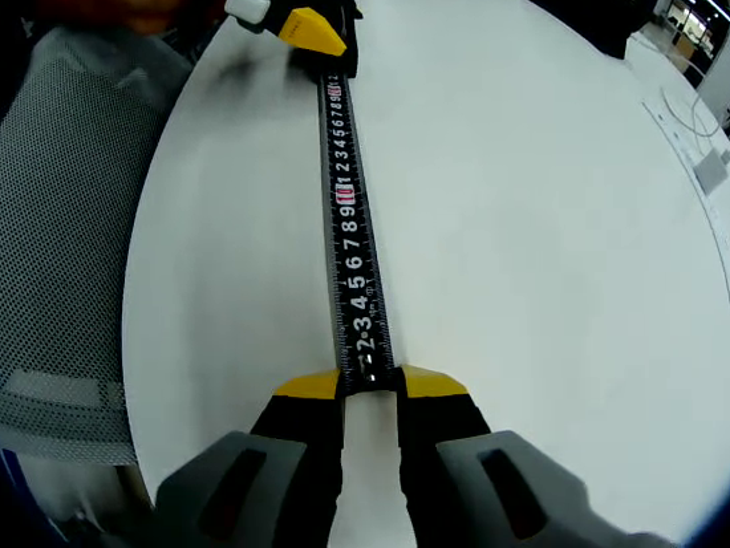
- the tape measure at pixel (x=361, y=332) z distance from camera: 4.7 in
- the tape measure at pixel (x=361, y=332) width across: 0.9 in
